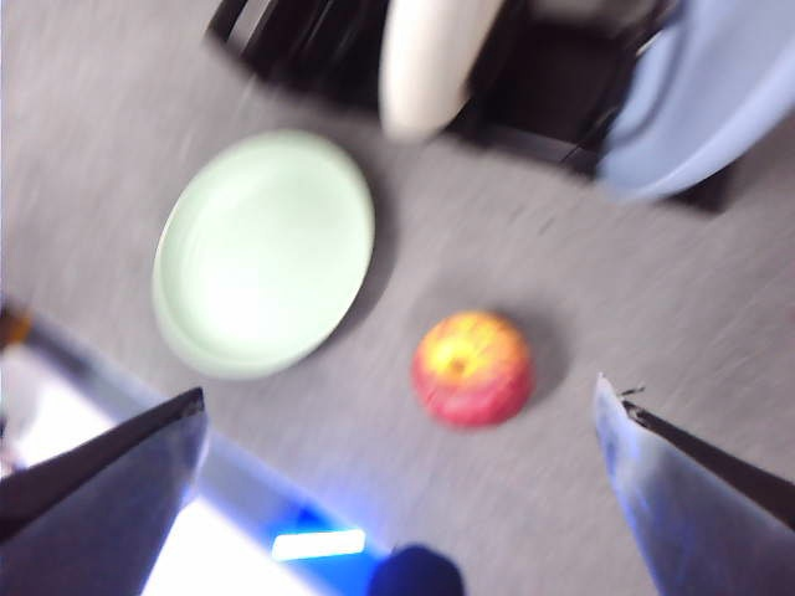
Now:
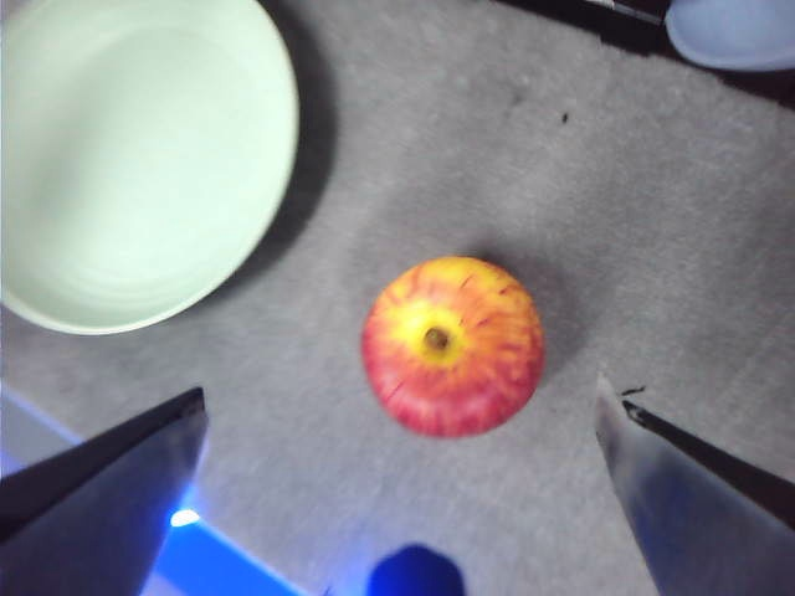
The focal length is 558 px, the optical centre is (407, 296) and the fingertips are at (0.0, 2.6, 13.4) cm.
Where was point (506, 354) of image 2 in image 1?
[501, 367]
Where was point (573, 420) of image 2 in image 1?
[563, 424]
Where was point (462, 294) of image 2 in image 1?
[474, 331]
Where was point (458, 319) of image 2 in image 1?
[472, 347]
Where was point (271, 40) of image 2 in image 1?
[357, 182]
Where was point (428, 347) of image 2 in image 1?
[454, 366]
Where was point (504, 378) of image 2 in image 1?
[501, 382]
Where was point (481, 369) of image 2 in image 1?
[486, 377]
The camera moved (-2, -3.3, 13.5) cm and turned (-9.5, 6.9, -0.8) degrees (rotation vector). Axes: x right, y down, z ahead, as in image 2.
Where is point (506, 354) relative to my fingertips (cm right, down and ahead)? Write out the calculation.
In image 1: (501, 367)
Lens distortion: small
With the camera's turn undone = (501, 367) rotated by (9.5, -6.9, 0.8) degrees = (432, 274)
Shift in y = 274 − 354 = -80 px
Pixels from centre = 274 − 296 = -22 px
Depth = (focal length × move down − pixels from centre × move ahead) ÷ shift = (558 × (-3.3) − (-22) × 13.5) ÷ (-80) = (-1841.4 − (-297)) ÷ (-80) = -1544.4 ÷ (-80) = 19.3 cm
Right of the camera = (x − centre x) × depth ÷ focal length = (506 − 407) × 19.3 ÷ 558 = 3.4 cm
Down from the camera = (y − centre y) × depth ÷ focal length = (354 − 296) × 19.3 ÷ 558 = 2.0 cm
From the fingertips = (right, down, depth) − fingertips = (3.4, 2.0, 19.3) − (0.0, 2.6, 13.4) = (3.4, -0.6, 5.9) cm
Between the fingers? no
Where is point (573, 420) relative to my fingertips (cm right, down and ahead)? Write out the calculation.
In image 1: (563, 424)
Lens distortion: small
With the camera's turn undone = (563, 424) rotated by (9.5, -6.9, 0.8) degrees = (489, 329)
Shift in y = 329 − 420 = -91 px
Pixels from centre = 329 − 296 = 33 px
Depth = (focal length × move down − pixels from centre × move ahead) ÷ shift = (558 × (-3.3) − 33 × 13.5) ÷ (-91) = (-1841.4 − 445.5) ÷ (-91) = -2286.9 ÷ (-91) = 25.1 cm
Right of the camera = (x − centre x) × depth ÷ focal length = (573 − 407) × 25.1 ÷ 558 = 7.5 cm
Down from the camera = (y − centre y) × depth ÷ focal length = (420 − 296) × 25.1 ÷ 558 = 5.6 cm
From the fingertips = (right, down, depth) − fingertips = (7.5, 5.6, 25.1) − (0.0, 2.6, 13.4) = (7.5, 3.0, 11.7) cm
Between the fingers? no
